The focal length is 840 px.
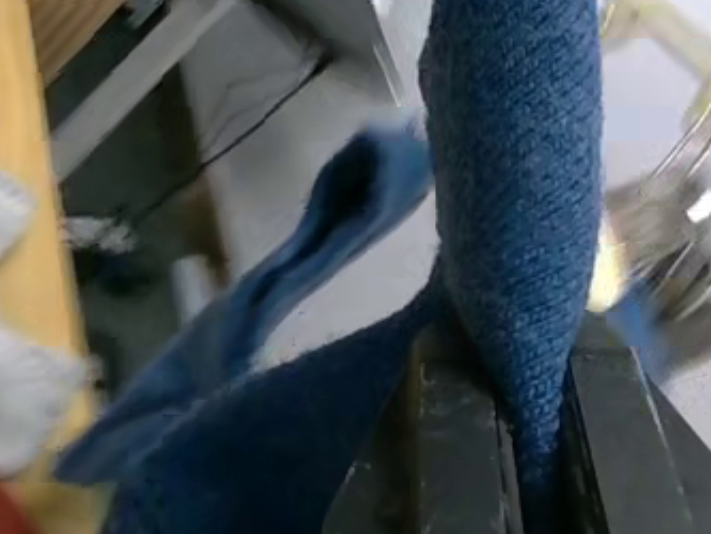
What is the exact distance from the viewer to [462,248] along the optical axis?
0.250ft

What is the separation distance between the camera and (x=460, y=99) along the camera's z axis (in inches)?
2.87

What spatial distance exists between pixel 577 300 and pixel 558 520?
19 mm

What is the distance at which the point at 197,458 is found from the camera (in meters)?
0.104

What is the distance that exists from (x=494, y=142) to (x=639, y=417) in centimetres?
2.7

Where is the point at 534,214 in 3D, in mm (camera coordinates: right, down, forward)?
(16, -5, 72)

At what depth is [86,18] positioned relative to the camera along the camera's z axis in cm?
49.0

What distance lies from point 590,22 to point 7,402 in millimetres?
267

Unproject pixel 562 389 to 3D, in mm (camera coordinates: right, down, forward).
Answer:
(19, 11, 74)

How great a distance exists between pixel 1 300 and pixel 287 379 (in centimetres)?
24.7

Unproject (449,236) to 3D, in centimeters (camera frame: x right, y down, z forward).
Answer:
(0.9, -0.3, 7.8)

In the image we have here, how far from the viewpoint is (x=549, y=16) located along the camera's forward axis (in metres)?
0.069

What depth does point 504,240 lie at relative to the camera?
0.073 metres

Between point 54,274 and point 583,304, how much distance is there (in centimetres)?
31.2

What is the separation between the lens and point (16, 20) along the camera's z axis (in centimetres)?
44.6

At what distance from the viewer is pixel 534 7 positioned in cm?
6.9

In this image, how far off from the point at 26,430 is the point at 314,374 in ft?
0.708

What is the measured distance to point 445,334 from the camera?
84mm
